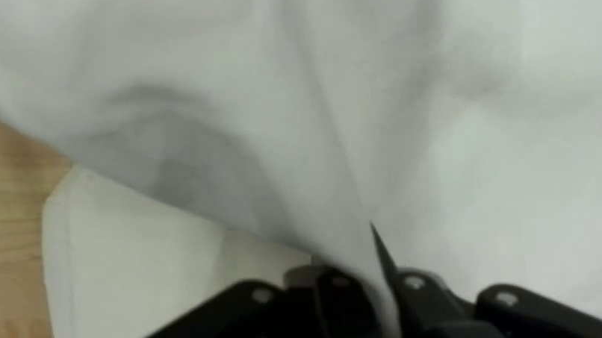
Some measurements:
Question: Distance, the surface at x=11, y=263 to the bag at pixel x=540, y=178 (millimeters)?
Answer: 217 millimeters

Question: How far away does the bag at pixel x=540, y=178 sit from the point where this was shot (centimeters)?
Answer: 21.6 centimeters

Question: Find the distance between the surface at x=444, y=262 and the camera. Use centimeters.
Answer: 21.7 centimeters

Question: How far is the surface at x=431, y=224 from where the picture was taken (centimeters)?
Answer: 21.3 centimeters

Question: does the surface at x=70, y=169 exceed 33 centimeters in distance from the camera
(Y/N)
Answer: N

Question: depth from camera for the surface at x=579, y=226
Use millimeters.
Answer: 224 millimeters

